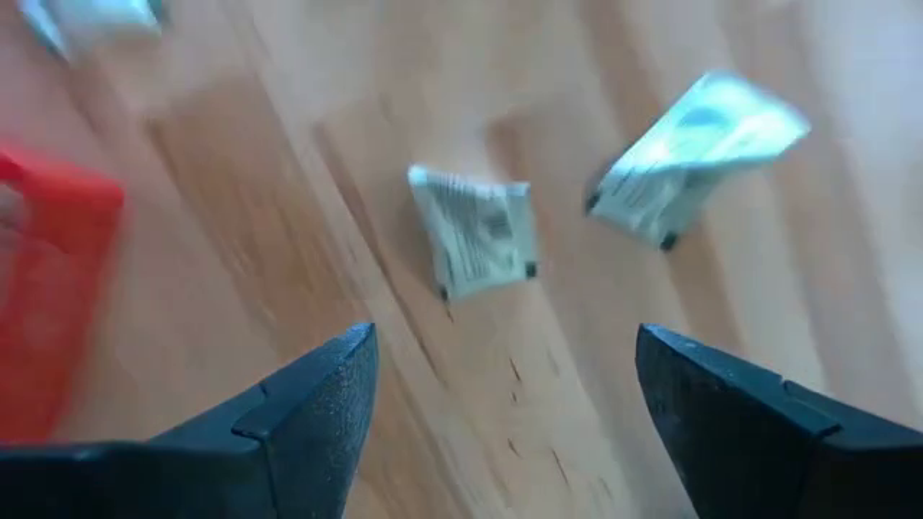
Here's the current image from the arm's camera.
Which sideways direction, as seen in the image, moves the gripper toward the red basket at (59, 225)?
Left
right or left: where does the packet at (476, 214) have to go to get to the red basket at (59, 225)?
Left
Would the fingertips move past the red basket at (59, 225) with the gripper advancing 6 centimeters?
Yes
